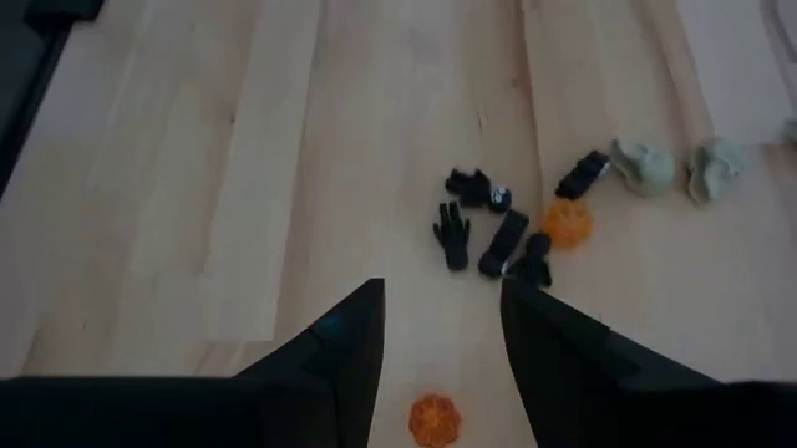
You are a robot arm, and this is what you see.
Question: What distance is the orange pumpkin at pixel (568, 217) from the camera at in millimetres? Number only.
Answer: 196

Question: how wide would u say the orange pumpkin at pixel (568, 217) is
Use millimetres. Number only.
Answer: 23

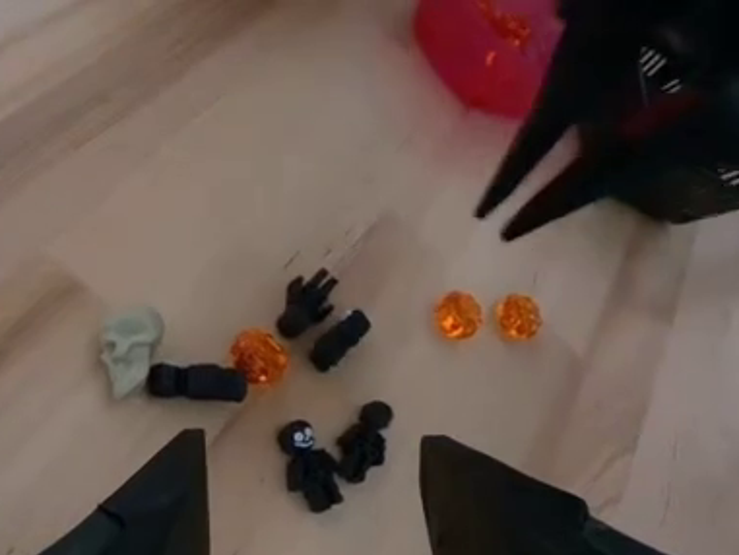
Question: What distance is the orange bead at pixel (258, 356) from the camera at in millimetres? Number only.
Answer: 239

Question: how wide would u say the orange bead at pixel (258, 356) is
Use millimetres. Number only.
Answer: 22

